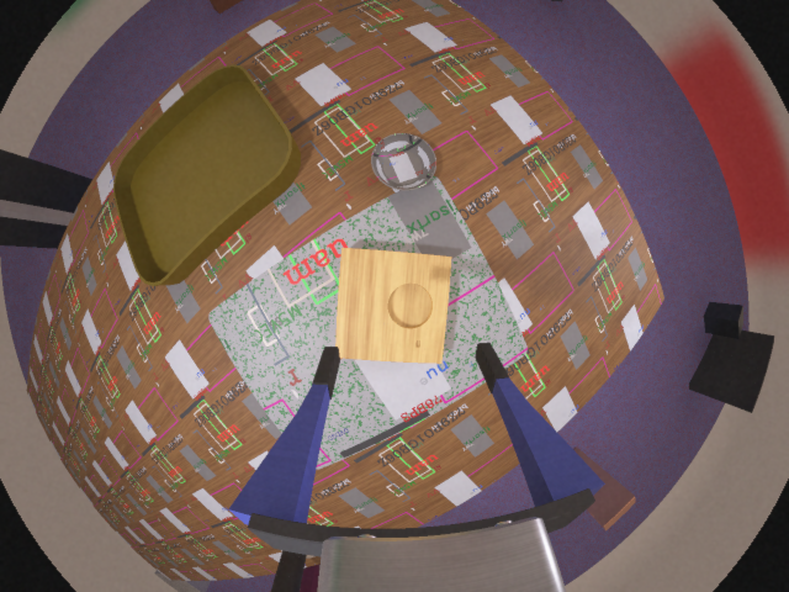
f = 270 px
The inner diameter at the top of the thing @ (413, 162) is 79 mm.
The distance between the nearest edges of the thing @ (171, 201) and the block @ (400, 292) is 118 mm.
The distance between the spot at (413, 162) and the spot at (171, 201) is 374 mm.
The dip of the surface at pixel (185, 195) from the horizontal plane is 0 deg.
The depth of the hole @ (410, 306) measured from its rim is 10 mm.
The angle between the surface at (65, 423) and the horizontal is 0 deg.
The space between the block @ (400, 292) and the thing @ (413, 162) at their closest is 77 mm.
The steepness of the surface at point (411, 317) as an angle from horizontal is 0 deg.
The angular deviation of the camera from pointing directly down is 5 deg.
